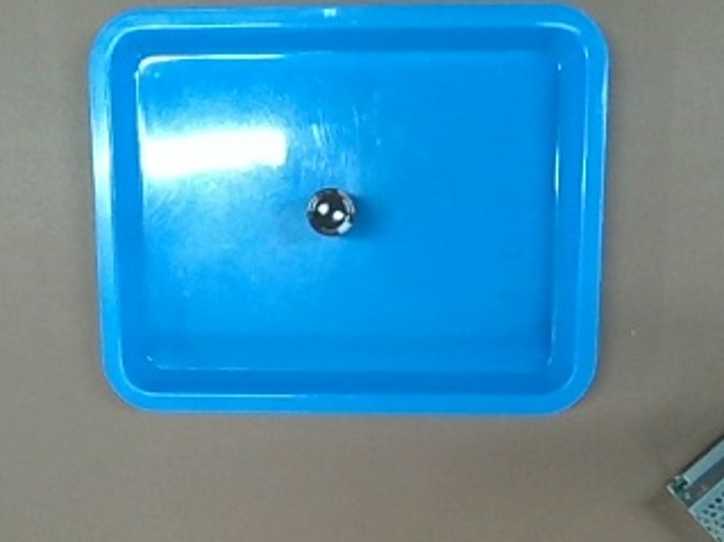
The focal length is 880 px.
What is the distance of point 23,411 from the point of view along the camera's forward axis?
627mm

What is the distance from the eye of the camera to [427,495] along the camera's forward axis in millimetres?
622

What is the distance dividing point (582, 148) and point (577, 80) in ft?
0.143

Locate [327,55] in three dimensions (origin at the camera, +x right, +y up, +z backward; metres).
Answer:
(-0.023, 0.142, -0.604)

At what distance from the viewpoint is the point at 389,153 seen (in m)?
0.607

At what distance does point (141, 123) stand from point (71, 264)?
11.0cm

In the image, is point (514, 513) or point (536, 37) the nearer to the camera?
point (536, 37)

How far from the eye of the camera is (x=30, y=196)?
2.027ft

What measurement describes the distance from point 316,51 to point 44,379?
300 millimetres

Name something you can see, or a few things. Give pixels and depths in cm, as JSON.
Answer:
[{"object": "blue tray", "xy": [350, 386], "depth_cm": 60.3}]

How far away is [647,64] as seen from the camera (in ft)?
1.967

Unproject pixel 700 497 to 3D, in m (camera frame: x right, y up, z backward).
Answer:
(0.229, -0.154, -0.582)

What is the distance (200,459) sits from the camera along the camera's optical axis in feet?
2.052

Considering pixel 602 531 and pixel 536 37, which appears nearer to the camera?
pixel 536 37

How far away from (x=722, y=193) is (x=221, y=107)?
1.129 feet

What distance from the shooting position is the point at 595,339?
0.588m

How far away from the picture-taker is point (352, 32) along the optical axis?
58.5cm
